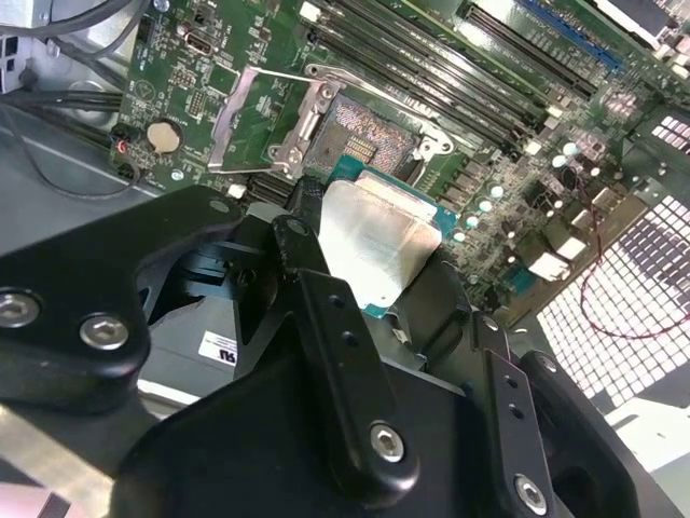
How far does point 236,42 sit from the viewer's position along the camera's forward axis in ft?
0.786

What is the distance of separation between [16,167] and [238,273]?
223 mm

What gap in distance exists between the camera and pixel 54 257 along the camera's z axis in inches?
2.64

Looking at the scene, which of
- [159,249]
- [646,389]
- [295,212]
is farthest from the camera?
[646,389]

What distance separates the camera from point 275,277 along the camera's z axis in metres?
0.101

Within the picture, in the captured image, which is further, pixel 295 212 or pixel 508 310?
pixel 508 310

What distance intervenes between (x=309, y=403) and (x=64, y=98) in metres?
0.286

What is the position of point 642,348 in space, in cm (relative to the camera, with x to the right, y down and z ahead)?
(15.9, 4.8, 22.4)

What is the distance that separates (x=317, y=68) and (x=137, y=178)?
139 millimetres

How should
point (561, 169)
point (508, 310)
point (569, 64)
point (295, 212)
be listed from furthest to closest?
point (508, 310), point (561, 169), point (569, 64), point (295, 212)

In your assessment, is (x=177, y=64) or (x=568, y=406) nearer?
(x=568, y=406)

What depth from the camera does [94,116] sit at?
0.281 meters

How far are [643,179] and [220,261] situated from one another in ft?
0.874

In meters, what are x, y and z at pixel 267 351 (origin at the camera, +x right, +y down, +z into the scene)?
(-0.016, 0.020, 0.092)

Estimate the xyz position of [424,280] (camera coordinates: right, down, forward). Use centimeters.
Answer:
(2.8, 0.8, 14.7)

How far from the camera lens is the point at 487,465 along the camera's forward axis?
0.071 metres

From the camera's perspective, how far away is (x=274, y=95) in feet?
0.839

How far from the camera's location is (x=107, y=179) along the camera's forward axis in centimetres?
27.8

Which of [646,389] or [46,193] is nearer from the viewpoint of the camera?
[646,389]

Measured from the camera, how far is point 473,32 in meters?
0.232

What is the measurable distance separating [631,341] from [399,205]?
7.04 inches

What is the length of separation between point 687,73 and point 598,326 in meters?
0.140

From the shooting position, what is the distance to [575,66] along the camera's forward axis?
0.242m
